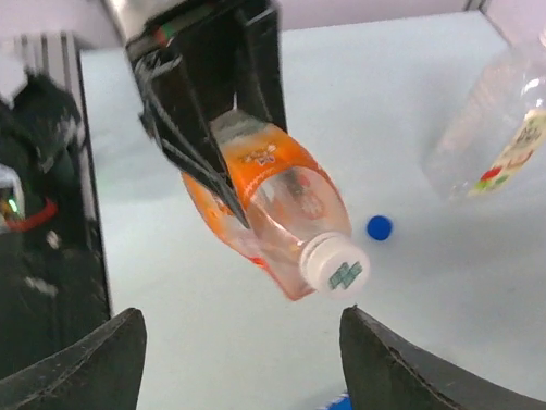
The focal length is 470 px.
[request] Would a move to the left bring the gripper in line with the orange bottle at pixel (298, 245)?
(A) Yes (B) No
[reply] (B) No
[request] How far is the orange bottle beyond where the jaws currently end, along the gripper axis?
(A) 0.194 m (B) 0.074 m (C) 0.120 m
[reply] (B) 0.074 m
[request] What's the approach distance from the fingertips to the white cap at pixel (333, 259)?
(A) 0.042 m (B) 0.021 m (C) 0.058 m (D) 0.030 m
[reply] (C) 0.058 m
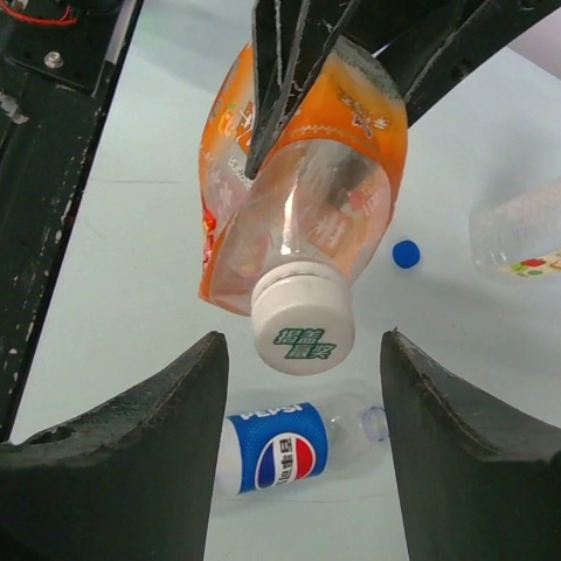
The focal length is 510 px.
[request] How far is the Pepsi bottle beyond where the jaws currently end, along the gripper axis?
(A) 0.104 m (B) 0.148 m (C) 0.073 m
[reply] (C) 0.073 m
